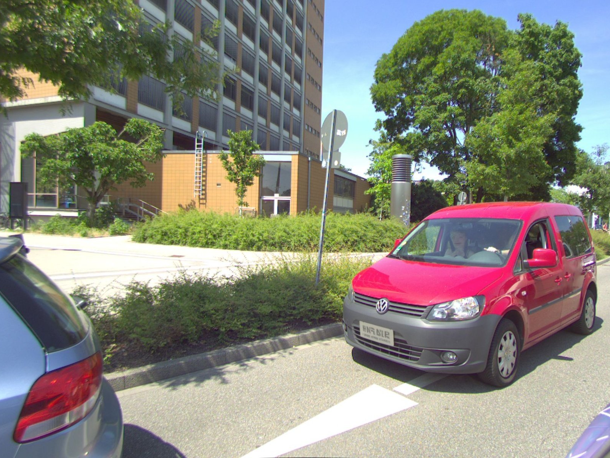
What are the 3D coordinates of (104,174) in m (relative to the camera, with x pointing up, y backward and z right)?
(2.98, -21.54, -11.39)

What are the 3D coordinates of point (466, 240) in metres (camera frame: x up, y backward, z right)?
(-0.15, -5.36, 2.29)

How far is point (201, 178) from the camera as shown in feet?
78.9

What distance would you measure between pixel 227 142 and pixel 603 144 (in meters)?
18.5

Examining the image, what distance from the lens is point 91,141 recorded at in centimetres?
2099

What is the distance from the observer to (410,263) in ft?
13.9

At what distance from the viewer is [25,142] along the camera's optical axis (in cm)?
1907

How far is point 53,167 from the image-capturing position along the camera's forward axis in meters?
19.7

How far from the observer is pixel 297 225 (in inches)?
612

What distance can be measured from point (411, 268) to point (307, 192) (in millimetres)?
20268

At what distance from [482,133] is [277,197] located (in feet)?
47.0

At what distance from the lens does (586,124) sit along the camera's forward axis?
28502 millimetres

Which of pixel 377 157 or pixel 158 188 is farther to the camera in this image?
pixel 158 188

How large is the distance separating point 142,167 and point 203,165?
171 inches

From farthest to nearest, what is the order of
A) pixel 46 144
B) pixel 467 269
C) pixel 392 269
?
pixel 46 144
pixel 392 269
pixel 467 269

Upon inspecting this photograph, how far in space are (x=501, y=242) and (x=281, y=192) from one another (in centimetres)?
2265

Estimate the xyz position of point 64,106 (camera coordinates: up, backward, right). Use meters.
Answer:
(1.40, -4.51, -2.86)

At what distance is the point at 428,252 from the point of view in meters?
4.66

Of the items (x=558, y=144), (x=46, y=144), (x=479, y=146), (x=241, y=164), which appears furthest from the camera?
(x=558, y=144)

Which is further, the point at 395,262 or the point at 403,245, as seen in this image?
the point at 403,245

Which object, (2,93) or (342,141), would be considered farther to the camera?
(342,141)

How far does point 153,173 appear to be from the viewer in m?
21.4

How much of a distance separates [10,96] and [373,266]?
443 cm
